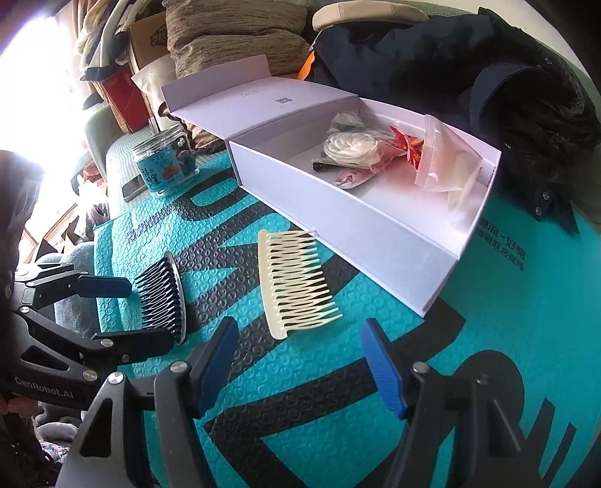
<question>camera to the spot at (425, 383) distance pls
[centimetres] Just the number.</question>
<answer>6.4</answer>
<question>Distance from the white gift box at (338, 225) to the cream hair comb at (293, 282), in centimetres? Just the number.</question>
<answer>5.1</answer>
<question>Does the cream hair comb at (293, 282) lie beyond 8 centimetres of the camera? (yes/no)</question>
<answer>yes</answer>
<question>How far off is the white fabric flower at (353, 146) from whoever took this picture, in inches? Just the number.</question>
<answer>8.6</answer>
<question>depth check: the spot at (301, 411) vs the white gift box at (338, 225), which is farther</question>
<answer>white gift box at (338, 225)</answer>
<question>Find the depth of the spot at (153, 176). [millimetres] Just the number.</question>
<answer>237</answer>
